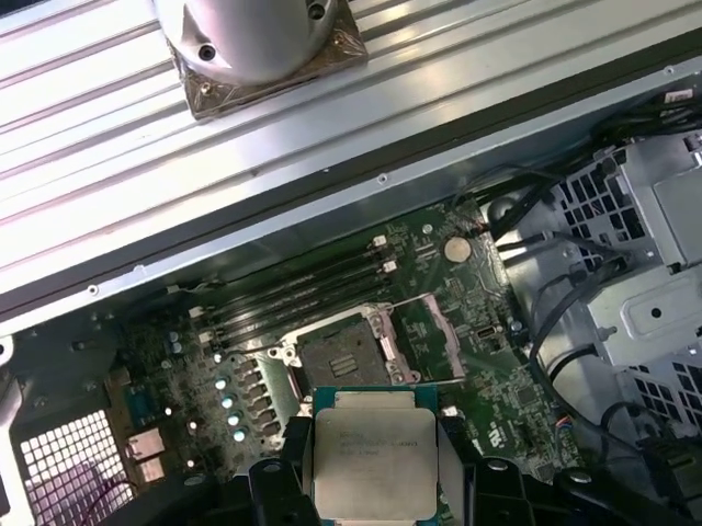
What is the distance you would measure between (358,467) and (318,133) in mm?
290

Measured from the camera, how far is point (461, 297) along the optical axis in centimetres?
33.6

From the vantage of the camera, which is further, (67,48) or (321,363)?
(67,48)

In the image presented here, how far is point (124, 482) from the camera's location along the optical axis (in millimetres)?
290

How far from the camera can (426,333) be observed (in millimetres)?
334

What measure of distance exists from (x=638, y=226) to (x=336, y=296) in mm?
206

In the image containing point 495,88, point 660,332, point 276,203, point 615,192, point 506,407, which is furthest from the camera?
point 495,88

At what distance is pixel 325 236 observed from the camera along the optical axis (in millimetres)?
314

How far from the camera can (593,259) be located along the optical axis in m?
0.33

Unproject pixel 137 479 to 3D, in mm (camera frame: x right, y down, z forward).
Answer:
(-148, 149, 303)

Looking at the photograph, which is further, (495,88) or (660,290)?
(495,88)

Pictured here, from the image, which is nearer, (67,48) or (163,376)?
(163,376)

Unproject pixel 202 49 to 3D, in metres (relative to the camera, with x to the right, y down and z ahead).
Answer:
(-0.117, -0.174, 0.345)

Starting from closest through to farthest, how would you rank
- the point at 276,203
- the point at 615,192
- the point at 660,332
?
1. the point at 276,203
2. the point at 660,332
3. the point at 615,192

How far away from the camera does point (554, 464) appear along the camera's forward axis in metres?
0.33

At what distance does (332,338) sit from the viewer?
33.3 centimetres

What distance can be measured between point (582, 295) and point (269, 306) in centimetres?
21.7

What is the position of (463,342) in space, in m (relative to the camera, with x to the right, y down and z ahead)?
(0.088, 0.057, 0.333)

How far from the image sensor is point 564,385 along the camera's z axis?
0.34m

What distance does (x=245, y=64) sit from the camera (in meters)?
0.34

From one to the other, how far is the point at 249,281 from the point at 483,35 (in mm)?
288

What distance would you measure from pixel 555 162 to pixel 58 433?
1.275 ft

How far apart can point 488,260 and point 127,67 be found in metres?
0.35
